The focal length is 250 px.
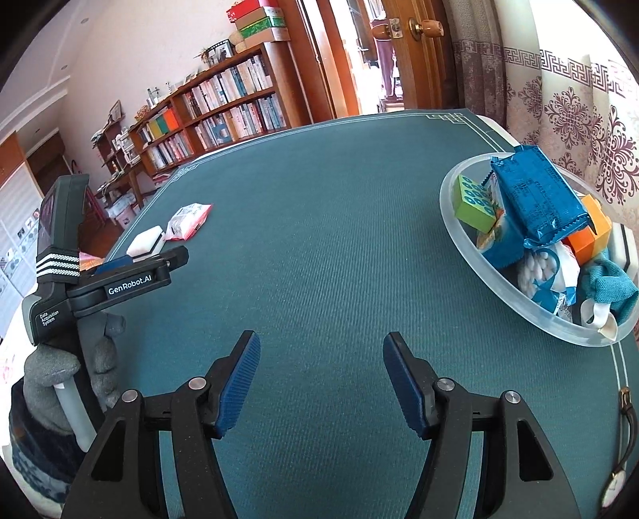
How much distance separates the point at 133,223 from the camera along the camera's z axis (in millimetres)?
437

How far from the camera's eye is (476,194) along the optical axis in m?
0.152

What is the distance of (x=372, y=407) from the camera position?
0.407ft

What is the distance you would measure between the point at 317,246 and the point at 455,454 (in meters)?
0.195

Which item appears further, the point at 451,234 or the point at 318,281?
the point at 318,281

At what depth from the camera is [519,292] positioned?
104 millimetres

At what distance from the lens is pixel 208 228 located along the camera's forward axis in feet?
0.987

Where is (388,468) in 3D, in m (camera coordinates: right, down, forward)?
(0.037, 0.107, 0.097)

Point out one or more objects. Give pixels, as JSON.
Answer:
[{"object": "blue packet", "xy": [535, 200]}, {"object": "clear plastic bowl", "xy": [471, 256]}]

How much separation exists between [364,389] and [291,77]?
55.93 inches

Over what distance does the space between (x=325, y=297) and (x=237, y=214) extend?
0.186 metres

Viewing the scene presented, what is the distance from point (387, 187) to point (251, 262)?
0.166m

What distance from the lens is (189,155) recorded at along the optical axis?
1528 millimetres

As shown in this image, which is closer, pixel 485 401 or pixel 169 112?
pixel 485 401

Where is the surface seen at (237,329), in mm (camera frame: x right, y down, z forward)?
(-66, 47, 185)

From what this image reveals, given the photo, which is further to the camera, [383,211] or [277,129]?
[277,129]

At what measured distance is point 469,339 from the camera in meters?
0.131

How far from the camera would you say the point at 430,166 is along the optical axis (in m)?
0.265
